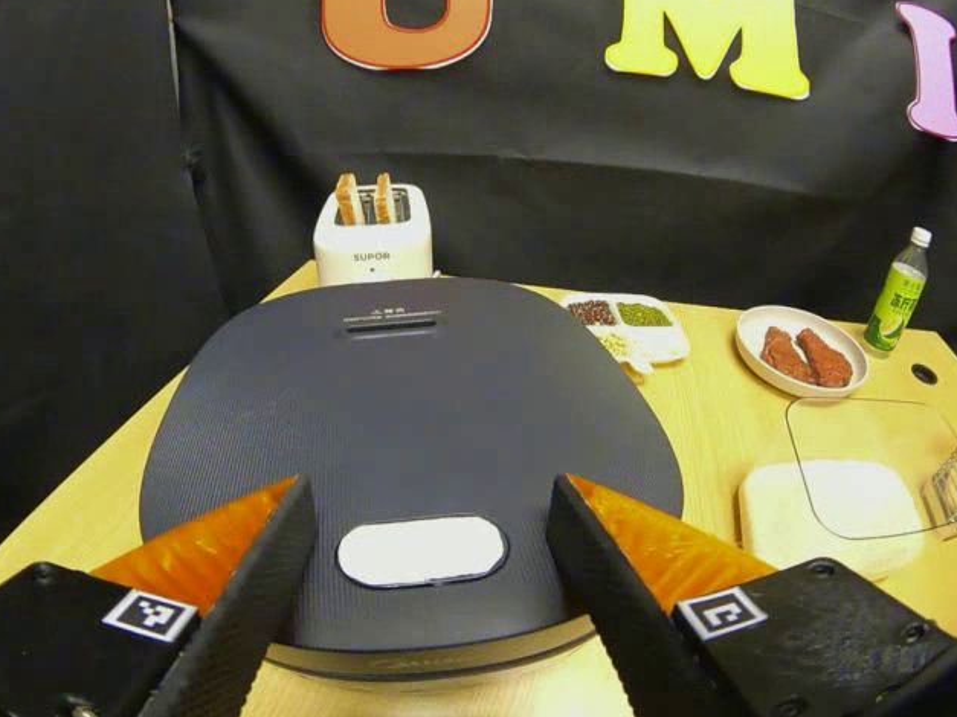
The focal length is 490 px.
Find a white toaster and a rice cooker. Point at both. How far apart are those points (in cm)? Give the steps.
White toaster: pixel (371, 237), depth ≈ 49.7 cm
Rice cooker: pixel (411, 458), depth ≈ 16.4 cm
Offset in the image plane ≈ 15.0 cm
Depth offset = 49.7 - 16.4 = 33.3 cm
Straight-line distance = √(offset in the image plane² + depth offset²) = √(15.0² + 33.3²) = 36.5 cm
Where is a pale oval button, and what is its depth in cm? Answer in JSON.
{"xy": [420, 551], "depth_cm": 12.8}
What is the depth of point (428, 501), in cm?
14.6
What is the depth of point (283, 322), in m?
0.246
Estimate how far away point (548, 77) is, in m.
0.686
